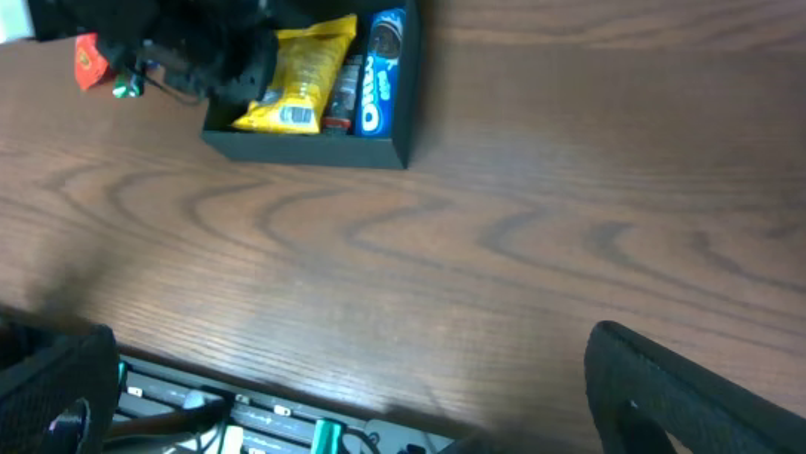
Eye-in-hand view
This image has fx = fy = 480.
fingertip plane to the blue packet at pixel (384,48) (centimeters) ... 44
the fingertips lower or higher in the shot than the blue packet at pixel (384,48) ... lower
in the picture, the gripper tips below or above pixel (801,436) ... above
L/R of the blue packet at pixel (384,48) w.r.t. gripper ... right
